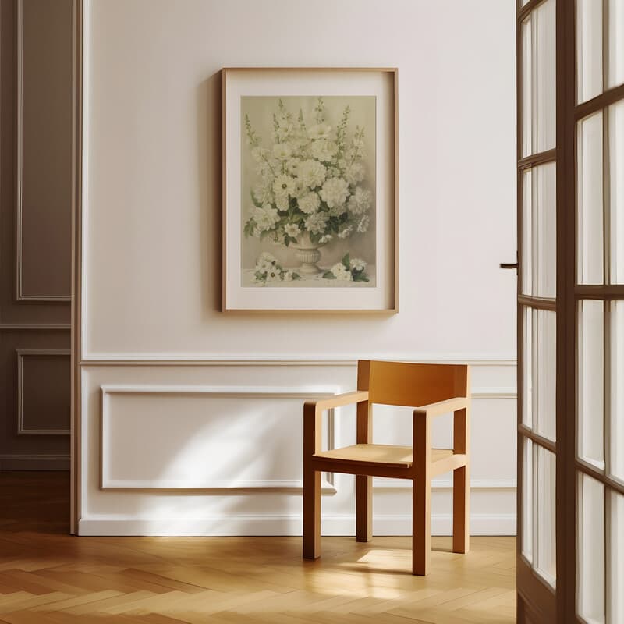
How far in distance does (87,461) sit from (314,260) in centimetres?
127

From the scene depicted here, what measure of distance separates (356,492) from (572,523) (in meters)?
1.74

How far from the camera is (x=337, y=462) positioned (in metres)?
3.13

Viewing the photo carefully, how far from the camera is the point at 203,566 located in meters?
3.15

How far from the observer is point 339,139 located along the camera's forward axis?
3.63 meters

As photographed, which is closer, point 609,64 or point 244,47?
point 609,64

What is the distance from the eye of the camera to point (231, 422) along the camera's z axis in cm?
364

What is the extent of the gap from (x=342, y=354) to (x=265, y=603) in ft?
3.95

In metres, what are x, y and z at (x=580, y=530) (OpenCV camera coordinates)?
(0.59, 0.48, 1.89)

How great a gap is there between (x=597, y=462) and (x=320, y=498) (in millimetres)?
1776

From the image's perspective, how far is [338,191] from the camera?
11.9ft

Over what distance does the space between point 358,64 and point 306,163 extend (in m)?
0.47

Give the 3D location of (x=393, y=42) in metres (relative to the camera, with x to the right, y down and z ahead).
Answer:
(0.34, -1.13, 3.62)

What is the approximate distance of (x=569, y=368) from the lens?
1938 mm

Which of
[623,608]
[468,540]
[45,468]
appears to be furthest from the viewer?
[45,468]

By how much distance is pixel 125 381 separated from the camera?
11.9ft

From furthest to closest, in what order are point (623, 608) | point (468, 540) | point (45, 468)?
point (45, 468) → point (468, 540) → point (623, 608)

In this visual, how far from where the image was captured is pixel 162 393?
3.62 metres

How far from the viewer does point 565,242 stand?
77.5 inches

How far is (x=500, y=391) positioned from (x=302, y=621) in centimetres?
147

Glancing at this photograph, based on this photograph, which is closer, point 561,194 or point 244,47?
point 561,194

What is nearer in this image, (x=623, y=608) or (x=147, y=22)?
(x=623, y=608)

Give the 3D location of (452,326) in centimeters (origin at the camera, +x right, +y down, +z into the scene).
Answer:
(59, 6, 365)
